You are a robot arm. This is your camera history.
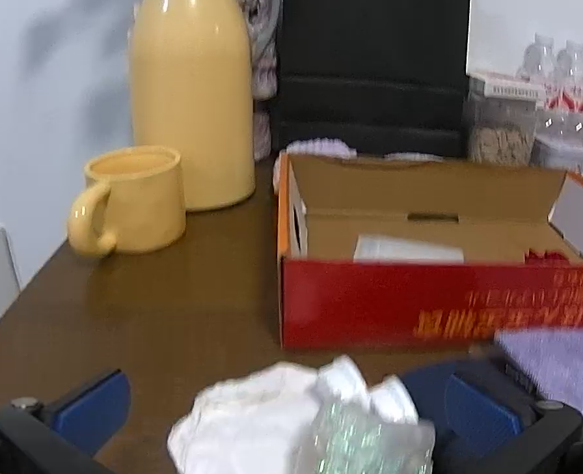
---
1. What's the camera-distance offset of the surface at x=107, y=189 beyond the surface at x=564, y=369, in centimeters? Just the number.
15
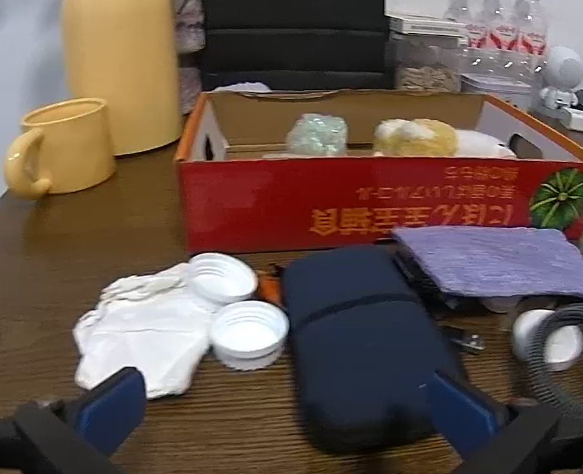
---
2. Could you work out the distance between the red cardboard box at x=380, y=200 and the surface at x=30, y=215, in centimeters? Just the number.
32
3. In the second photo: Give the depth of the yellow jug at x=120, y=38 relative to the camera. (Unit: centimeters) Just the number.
48
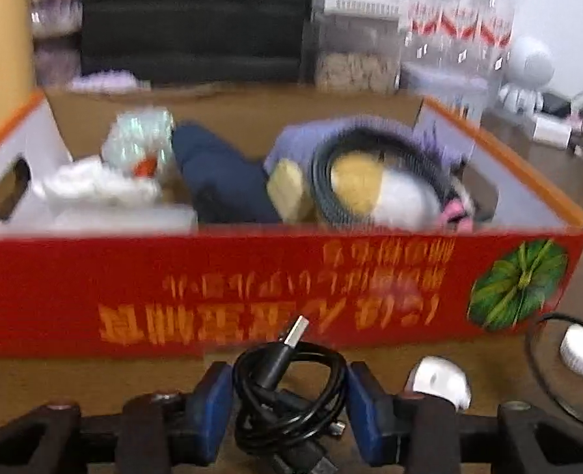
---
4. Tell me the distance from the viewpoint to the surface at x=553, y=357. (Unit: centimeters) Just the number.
23
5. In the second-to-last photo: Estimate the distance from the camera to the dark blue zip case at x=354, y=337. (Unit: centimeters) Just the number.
21
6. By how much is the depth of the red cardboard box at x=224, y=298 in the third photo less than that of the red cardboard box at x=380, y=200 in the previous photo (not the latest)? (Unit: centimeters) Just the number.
13
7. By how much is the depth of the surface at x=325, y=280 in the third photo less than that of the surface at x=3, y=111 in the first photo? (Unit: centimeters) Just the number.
56
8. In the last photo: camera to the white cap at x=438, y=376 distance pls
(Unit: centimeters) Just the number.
21
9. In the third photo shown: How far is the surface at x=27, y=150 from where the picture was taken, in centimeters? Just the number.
30
